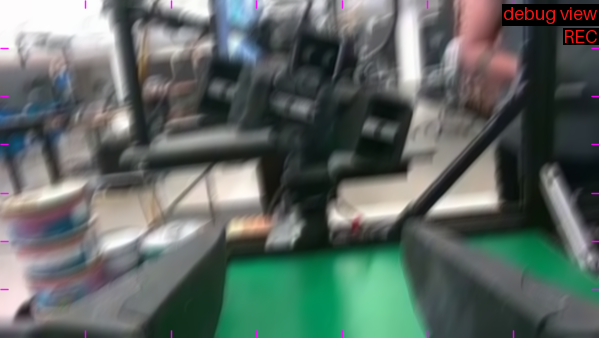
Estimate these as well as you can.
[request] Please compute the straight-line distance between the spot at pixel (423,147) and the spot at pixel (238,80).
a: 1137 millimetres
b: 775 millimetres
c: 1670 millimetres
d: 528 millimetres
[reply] b: 775 millimetres
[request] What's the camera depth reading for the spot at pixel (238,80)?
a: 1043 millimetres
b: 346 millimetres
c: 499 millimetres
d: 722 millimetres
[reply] b: 346 millimetres
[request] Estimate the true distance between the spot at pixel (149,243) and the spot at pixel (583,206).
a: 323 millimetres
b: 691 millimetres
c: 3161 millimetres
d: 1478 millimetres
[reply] b: 691 millimetres
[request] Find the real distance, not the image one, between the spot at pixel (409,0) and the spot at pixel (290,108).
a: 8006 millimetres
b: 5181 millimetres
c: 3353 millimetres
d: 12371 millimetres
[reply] b: 5181 millimetres
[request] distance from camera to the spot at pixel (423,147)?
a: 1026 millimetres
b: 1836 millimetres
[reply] a: 1026 millimetres
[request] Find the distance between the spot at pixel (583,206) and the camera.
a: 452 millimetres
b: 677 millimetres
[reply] b: 677 millimetres
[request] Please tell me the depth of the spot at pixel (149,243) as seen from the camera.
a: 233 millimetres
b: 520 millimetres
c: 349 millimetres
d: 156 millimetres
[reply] b: 520 millimetres
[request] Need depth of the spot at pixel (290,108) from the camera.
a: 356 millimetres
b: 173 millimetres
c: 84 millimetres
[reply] a: 356 millimetres
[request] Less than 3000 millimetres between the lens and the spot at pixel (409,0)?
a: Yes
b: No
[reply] b: No
